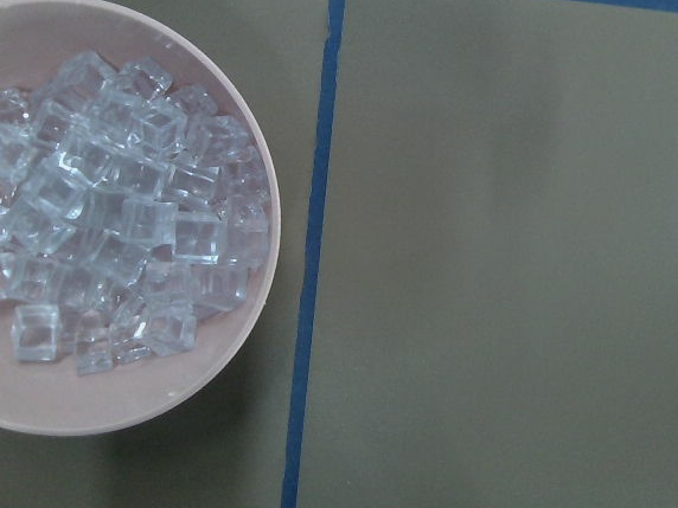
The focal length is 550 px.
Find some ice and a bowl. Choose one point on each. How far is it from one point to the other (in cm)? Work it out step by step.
Ice: pixel (36, 329), depth ≈ 30.1 cm
Bowl: pixel (45, 400), depth ≈ 28.0 cm
Gap in the image plane ≈ 3.7 cm
Depth gap = 30.1 - 28.0 = 2.1 cm
Distance = √(gap in the image plane² + depth gap²) = √(3.7² + 2.1²) = 4.3 cm
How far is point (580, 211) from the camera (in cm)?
35.8
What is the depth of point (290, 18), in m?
0.344
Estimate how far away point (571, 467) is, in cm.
36.9
